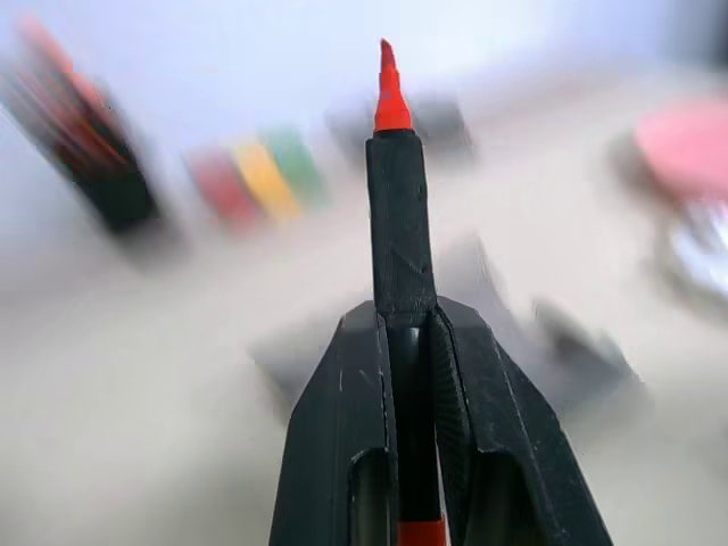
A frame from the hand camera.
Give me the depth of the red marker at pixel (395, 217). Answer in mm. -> Around 100 millimeters.
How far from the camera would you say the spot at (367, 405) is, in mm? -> Around 64 millimeters.
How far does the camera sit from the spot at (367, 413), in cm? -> Around 6.3 centimeters.
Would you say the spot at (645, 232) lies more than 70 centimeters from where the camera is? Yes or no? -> No.
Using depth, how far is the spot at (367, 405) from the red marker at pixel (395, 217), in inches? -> Around 1.9 inches.
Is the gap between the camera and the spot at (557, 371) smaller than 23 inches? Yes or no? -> Yes.
